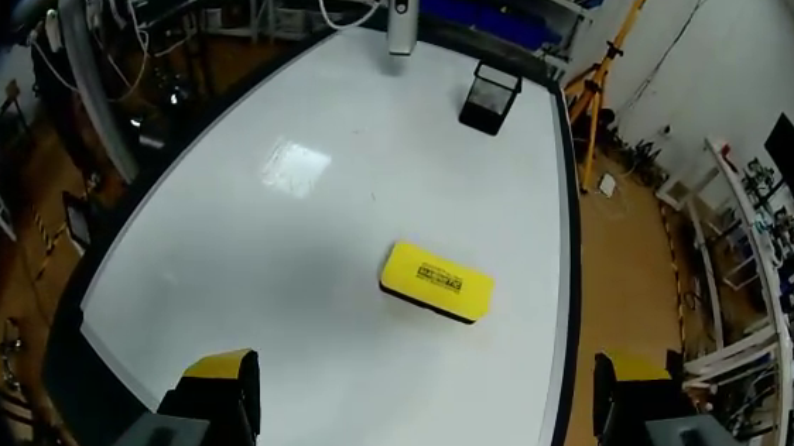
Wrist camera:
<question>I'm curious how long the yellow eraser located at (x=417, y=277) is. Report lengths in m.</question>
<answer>The span of the yellow eraser located at (x=417, y=277) along its longest direction is 0.110 metres.</answer>
